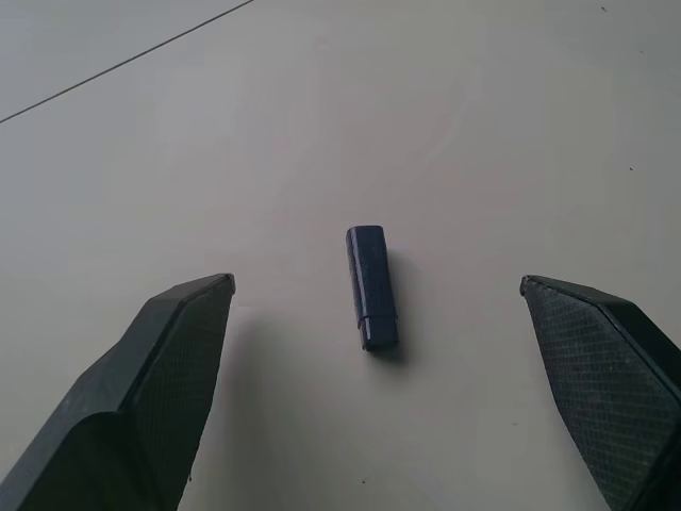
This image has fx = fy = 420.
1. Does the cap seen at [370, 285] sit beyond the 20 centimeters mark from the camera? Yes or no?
no
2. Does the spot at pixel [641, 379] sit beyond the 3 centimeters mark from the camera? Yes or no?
yes
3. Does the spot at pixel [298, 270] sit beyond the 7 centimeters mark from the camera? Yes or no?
yes
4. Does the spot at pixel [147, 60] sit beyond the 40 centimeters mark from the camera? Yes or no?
no
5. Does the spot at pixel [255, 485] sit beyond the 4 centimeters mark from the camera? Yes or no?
yes
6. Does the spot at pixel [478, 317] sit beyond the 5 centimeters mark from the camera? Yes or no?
yes
